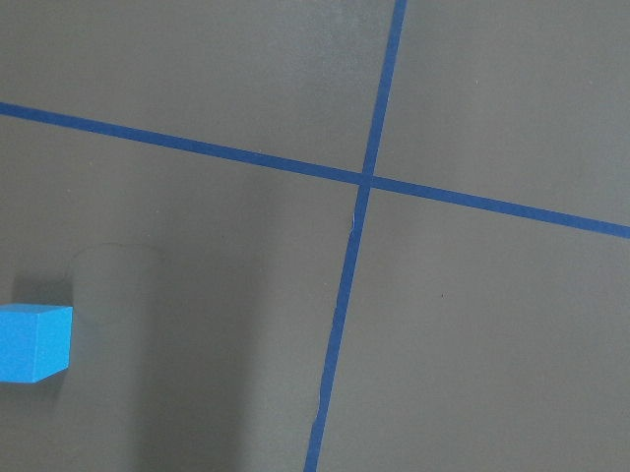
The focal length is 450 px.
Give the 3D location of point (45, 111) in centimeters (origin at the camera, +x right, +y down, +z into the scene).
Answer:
(-22.8, -10.4, 38.3)

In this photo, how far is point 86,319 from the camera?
1.240 feet

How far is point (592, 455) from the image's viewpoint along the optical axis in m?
0.385

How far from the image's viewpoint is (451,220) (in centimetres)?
39.0

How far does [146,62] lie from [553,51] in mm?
356

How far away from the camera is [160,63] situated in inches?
15.28

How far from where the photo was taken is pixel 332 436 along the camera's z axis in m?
0.379

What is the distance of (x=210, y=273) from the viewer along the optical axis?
382 millimetres

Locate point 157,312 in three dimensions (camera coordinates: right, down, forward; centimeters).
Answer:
(-13.1, 6.5, 37.9)

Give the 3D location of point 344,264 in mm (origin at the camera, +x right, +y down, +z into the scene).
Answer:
(24, 25, 386)

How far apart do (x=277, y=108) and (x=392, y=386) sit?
256 millimetres

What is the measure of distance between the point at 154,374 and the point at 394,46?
34.6 centimetres

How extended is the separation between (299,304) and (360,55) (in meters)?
0.221

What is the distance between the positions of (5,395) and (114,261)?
0.468 ft

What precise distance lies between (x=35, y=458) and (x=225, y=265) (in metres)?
0.222

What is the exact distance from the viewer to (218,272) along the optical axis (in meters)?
0.382

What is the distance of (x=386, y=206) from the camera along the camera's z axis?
1.276 feet

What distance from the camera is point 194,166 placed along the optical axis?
0.385 m
